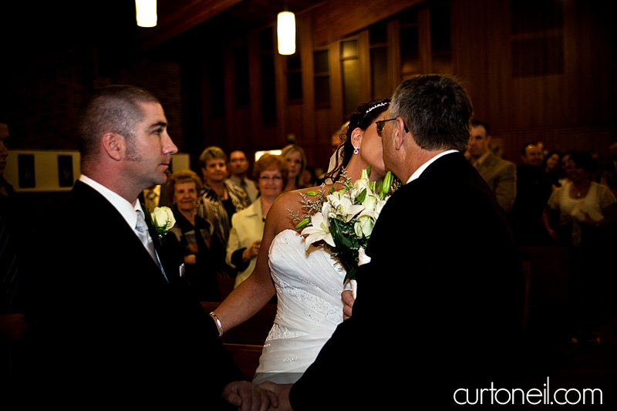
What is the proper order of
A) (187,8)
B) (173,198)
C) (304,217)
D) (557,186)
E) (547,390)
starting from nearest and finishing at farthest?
(304,217) < (547,390) < (173,198) < (557,186) < (187,8)

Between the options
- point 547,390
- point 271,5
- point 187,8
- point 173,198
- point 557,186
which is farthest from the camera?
point 271,5

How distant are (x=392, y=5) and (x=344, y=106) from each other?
8.19ft

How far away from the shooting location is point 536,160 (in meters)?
7.57

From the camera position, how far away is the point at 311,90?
13328mm

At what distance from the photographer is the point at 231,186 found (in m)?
6.02

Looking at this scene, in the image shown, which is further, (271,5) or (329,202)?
(271,5)

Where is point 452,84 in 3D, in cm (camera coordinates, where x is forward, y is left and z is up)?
(160, -42, 35)

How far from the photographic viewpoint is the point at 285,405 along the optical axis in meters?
1.80

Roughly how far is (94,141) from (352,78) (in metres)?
11.9

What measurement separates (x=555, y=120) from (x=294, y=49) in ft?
20.9

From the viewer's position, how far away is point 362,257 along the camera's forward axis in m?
1.61

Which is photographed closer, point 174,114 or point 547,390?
point 547,390

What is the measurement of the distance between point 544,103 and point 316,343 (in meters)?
11.3

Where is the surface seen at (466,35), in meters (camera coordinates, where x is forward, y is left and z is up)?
(12.29, -3.53, 3.80)

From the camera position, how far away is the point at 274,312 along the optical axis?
3.01 meters

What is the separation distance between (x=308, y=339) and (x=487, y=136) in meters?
3.79

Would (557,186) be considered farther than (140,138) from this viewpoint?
Yes

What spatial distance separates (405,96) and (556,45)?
39.1 ft

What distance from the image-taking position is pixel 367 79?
1288 cm

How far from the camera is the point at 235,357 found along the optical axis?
2.68 m

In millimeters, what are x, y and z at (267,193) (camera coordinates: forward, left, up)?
(4668, 351, 105)

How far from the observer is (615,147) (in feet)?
29.0
